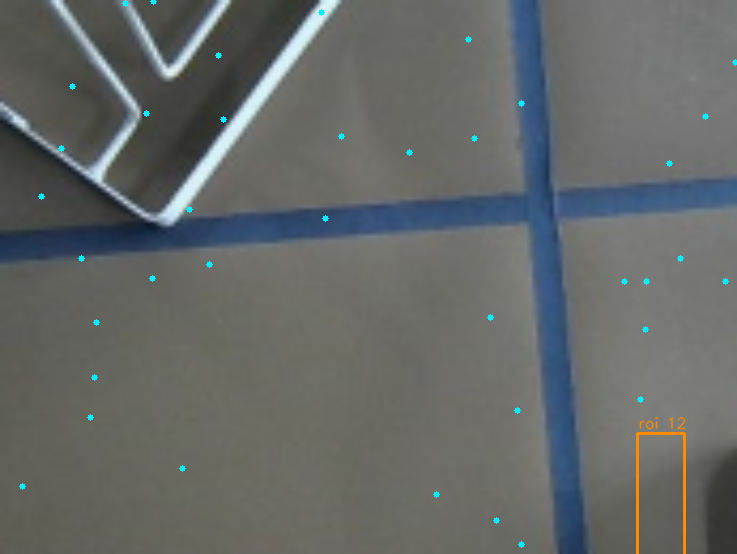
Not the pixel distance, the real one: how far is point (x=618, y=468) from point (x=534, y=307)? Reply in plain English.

Approximately 5.9 cm.

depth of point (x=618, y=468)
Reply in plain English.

The depth is 37.8 cm.

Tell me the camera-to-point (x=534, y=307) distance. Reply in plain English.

About 38.5 cm.

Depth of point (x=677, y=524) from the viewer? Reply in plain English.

The depth is 37.5 cm.

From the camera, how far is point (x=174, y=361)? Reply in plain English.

Roughly 38.6 cm from the viewpoint.

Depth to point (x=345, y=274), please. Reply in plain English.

The depth is 38.8 cm.

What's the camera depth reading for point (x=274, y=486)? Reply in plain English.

About 38.0 cm from the camera.

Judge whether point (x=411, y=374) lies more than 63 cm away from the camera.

nope

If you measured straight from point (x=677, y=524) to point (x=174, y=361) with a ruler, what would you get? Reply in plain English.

It's about 17.1 cm.

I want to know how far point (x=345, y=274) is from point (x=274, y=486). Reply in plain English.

approx 7.2 cm

